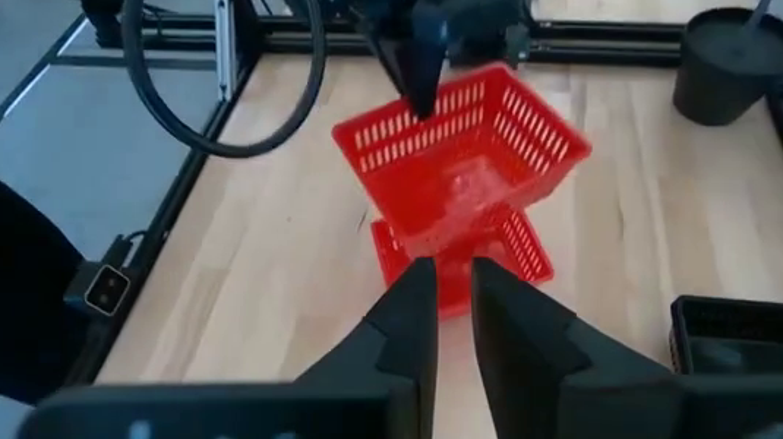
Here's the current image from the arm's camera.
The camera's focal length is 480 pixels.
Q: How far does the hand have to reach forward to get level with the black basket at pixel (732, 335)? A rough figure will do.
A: Approximately 0.26 m.
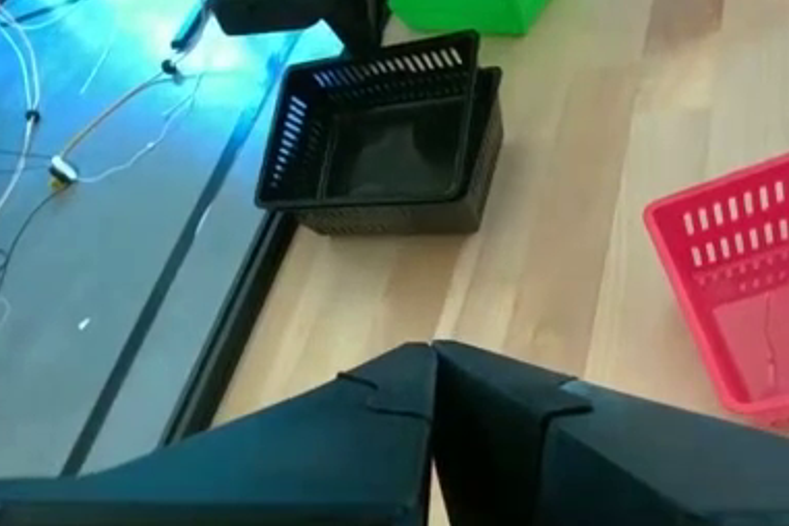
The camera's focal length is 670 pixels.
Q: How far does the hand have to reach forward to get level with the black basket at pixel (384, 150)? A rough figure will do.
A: Approximately 0.41 m.
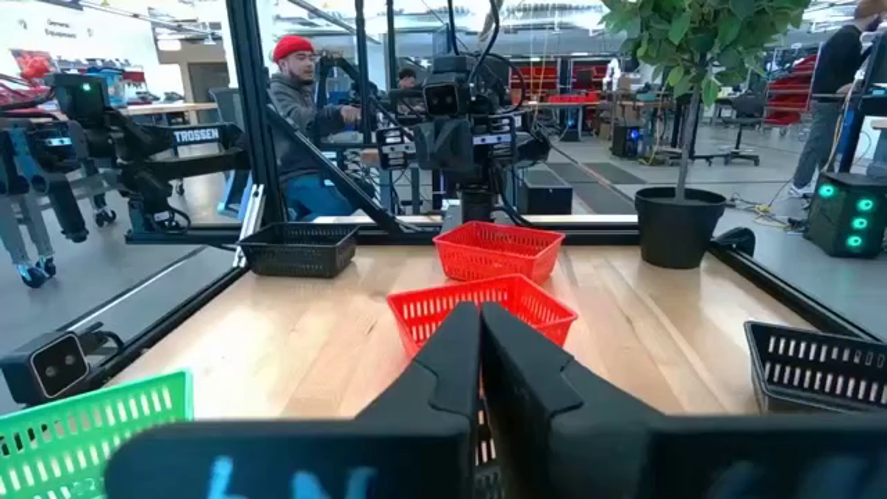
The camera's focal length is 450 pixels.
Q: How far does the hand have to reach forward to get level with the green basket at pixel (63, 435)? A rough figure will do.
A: Approximately 0.14 m.
